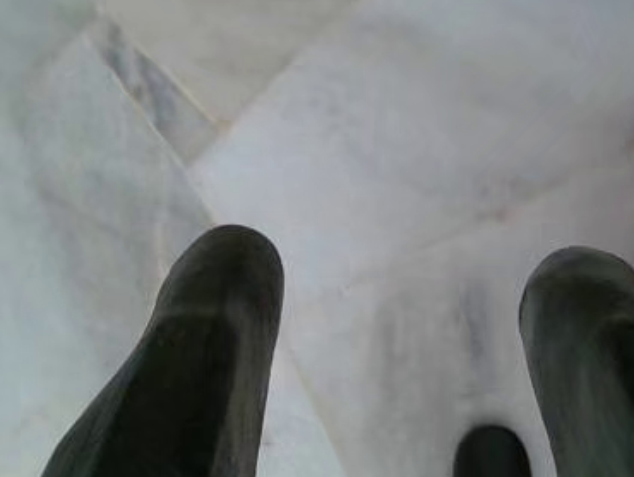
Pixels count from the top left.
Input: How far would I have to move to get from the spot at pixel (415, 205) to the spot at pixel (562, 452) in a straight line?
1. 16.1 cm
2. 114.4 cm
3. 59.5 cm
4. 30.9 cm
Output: 3
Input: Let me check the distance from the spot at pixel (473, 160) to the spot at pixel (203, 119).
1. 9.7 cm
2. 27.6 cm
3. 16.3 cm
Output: 2
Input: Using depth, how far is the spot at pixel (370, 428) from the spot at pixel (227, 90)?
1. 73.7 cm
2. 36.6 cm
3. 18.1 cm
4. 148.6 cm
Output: 2
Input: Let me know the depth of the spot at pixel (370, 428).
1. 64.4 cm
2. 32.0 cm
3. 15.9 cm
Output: 1
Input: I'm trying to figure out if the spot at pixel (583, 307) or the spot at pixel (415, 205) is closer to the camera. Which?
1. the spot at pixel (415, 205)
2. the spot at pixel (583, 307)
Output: 2
